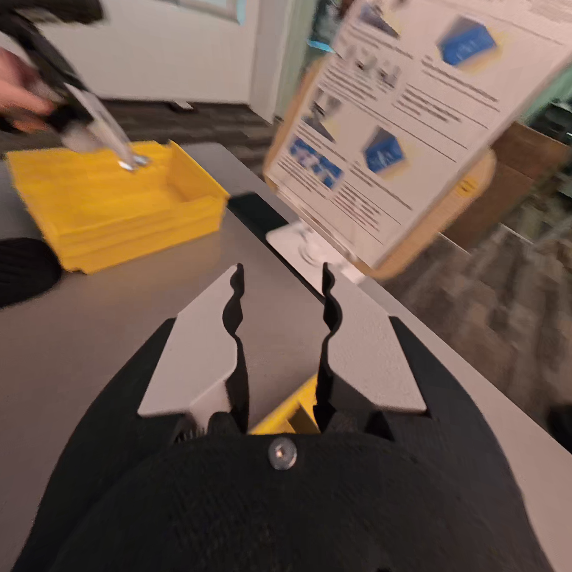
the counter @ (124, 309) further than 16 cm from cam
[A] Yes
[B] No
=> A
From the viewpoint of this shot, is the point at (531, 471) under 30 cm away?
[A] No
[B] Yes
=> A
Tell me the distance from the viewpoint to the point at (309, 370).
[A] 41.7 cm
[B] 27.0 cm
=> A
